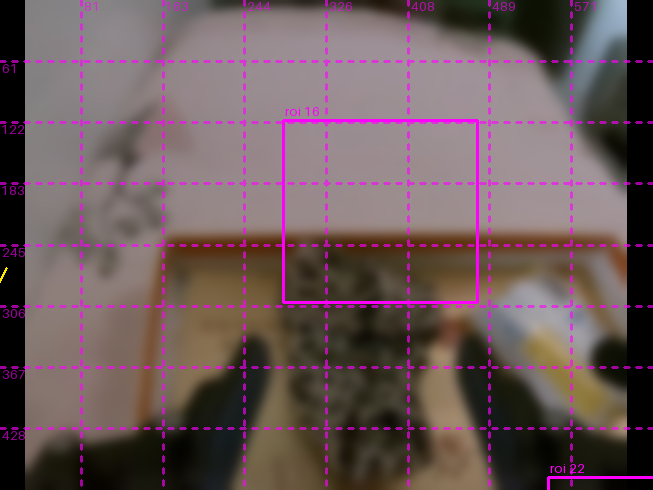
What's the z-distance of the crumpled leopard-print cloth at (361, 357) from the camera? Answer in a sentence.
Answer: Measured from the camera, the crumpled leopard-print cloth at (361, 357) is 0.17 m away.
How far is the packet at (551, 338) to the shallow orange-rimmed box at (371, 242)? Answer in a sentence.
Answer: Between the packet at (551, 338) and the shallow orange-rimmed box at (371, 242), the distance is 0.11 m.
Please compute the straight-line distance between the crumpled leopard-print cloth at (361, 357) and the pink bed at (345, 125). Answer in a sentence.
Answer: Taking depth into account, the crumpled leopard-print cloth at (361, 357) and the pink bed at (345, 125) are 0.22 m apart.
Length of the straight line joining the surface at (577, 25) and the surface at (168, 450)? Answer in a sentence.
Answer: The direct distance between the surface at (577, 25) and the surface at (168, 450) works out to 2.58 m.
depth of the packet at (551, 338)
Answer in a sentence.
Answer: From where the picture was taken, the packet at (551, 338) is about 0.19 m away.
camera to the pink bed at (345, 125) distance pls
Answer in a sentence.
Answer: In this image, the depth of the pink bed at (345, 125) is roughly 0.33 m.
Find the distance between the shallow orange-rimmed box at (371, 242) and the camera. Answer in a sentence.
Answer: The shallow orange-rimmed box at (371, 242) is at a depth of 0.21 m.
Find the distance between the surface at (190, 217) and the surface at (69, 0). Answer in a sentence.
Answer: The estimated distance from the surface at (69, 0) to the surface at (190, 217) is 0.21 m.
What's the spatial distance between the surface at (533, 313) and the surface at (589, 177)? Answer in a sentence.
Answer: Going straight from the surface at (533, 313) to the surface at (589, 177) covers 0.24 m.
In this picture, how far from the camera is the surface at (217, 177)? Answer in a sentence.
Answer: The surface at (217, 177) is at a depth of 0.27 m.
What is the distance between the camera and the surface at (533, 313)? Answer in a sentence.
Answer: The surface at (533, 313) has a depth from the camera of 0.20 m.
